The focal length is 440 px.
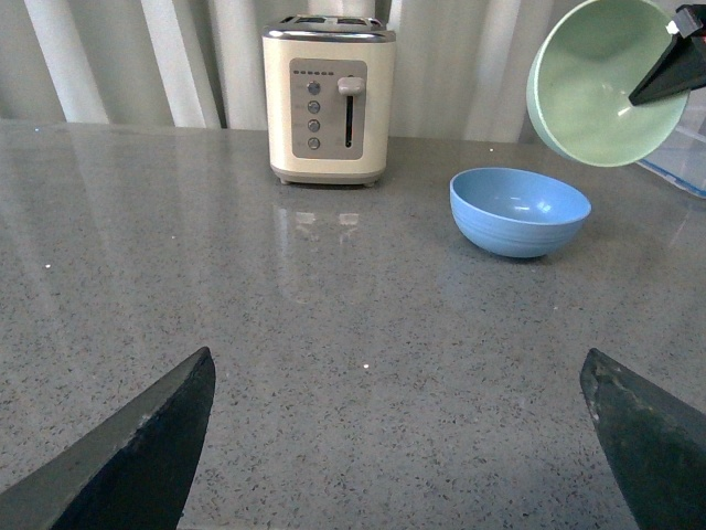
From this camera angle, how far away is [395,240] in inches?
18.08

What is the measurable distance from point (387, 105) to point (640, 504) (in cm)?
48.9

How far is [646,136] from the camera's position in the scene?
399 millimetres

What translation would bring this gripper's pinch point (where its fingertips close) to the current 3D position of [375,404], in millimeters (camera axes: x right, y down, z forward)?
(6, 63, 176)

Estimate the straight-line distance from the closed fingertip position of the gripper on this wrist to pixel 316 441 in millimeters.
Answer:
172

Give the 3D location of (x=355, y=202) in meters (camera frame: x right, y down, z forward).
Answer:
(0.004, -0.083, 0.534)

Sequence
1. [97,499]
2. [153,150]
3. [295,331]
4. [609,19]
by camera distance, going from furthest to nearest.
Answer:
1. [153,150]
2. [609,19]
3. [295,331]
4. [97,499]

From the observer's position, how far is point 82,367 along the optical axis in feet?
0.966

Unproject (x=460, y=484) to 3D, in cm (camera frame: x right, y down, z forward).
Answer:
(5.8, 11.4, 23.4)

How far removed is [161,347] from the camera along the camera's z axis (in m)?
0.314

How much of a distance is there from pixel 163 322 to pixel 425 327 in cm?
20.1

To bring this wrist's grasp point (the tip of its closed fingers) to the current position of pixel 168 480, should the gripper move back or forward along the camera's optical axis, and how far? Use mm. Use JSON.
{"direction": "back", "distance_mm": 22}

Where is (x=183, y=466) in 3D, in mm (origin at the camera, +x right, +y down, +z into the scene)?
(-33, 38, 86)

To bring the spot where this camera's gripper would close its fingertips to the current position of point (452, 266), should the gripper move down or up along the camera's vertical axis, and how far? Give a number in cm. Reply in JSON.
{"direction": "up", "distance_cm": 2.6}

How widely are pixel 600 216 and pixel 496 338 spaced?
0.990 ft

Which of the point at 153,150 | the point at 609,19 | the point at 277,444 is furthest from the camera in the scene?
the point at 153,150

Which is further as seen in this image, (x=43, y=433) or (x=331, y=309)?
(x=331, y=309)

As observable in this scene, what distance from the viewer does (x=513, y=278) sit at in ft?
1.334

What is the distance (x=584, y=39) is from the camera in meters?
0.404

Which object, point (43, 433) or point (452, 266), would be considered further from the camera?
point (452, 266)

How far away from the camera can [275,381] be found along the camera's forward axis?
0.290 metres

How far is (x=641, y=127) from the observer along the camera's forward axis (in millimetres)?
405

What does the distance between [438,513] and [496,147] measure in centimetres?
66.5

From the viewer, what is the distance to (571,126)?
425mm

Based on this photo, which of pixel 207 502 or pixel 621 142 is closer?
pixel 207 502

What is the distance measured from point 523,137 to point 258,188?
505 mm

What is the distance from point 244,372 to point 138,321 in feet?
0.341
